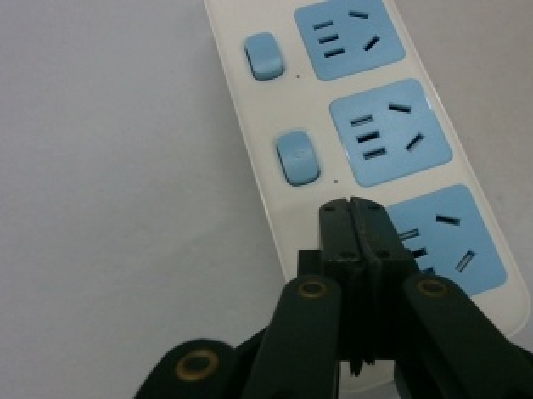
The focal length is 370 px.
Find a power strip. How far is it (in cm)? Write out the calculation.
Position in the image: (347, 131)
Edge pixels: (265, 210), (450, 125)
Size in pixels = √((450 - 265)² + (210 - 125)²) = 204 px
Real size ≈ 7.0 cm
Depth = focal length × real size / size in pixels = 370 × 7.0 / 204 = 12.7 cm
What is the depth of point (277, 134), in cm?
12.7
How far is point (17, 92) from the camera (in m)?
0.165
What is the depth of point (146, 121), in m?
0.161
